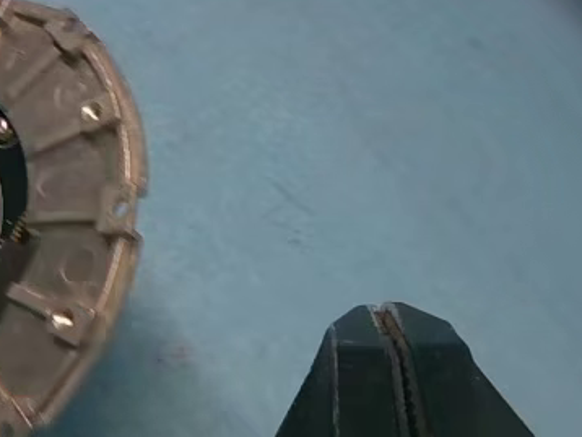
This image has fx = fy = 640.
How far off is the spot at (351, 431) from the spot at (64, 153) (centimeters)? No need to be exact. 7
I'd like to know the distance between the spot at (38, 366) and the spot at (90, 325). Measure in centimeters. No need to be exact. 1
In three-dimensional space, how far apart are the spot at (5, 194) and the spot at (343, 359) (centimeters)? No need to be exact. 7
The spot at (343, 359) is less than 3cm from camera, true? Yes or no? no
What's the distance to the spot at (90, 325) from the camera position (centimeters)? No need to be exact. 10
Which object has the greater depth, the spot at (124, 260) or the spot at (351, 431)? spot at (124, 260)
